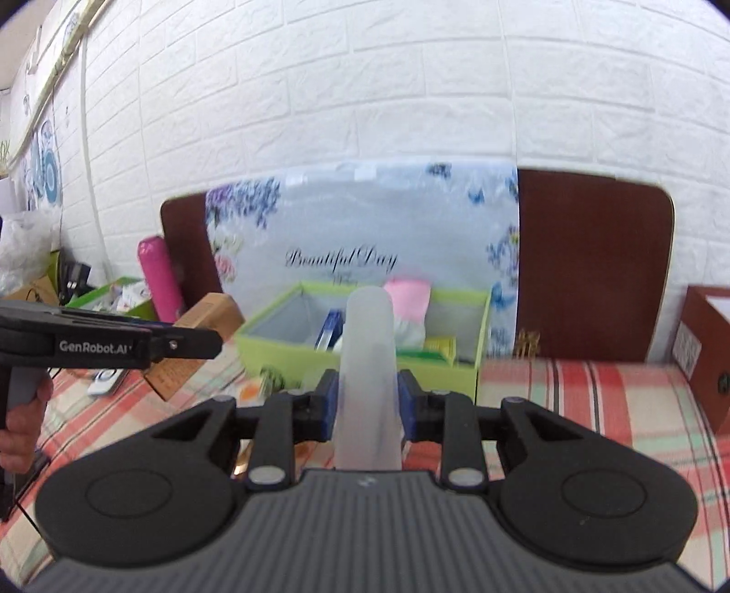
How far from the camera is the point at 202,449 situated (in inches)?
2.44

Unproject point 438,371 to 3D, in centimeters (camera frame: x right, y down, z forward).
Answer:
(6.3, 6.7, 28.7)

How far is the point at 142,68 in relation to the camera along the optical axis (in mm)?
488

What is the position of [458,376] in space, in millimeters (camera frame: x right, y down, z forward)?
(80, 70, 281)

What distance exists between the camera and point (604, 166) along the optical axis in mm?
312

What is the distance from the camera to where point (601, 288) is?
34.7 centimetres

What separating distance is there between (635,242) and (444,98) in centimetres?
29.3

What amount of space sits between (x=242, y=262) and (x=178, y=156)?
0.26m

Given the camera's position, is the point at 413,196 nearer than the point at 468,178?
No

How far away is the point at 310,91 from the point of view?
1.343 feet

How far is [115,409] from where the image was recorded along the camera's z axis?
1.248 ft

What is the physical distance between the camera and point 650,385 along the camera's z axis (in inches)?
11.68

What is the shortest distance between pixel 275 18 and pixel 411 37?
0.22m

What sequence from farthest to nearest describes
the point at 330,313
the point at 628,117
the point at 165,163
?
the point at 165,163 → the point at 330,313 → the point at 628,117

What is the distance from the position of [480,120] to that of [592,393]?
1.146 feet

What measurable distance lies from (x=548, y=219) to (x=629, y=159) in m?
0.14

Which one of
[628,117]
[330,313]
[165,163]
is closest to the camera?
[628,117]

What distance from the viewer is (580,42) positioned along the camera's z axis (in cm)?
25.6

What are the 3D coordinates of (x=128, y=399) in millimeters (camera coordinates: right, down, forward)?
(-355, 157, 401)

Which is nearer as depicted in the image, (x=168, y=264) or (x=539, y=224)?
(x=539, y=224)

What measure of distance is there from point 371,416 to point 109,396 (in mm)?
507

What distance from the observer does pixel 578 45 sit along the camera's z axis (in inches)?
10.23

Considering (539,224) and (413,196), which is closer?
(539,224)
